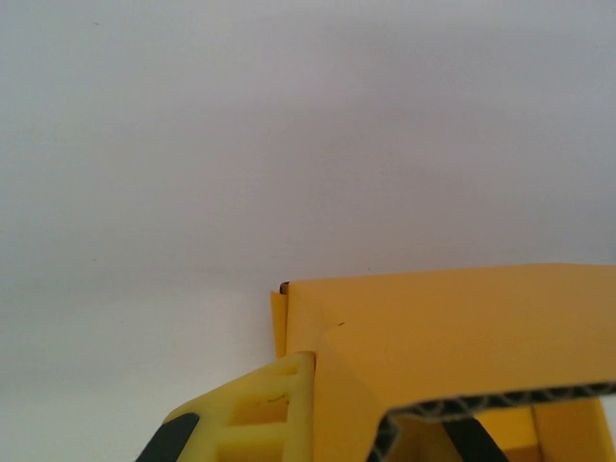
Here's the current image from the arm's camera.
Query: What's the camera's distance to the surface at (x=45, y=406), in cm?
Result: 18.5 cm from the camera.
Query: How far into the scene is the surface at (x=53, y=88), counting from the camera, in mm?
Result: 237 mm, roughly.
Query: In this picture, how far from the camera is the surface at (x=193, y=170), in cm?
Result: Looks like 23.3 cm.
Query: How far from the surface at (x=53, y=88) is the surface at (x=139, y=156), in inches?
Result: About 2.9 in apart.
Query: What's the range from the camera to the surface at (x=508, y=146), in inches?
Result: Roughly 10.6 in from the viewpoint.
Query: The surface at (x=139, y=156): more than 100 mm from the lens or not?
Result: yes
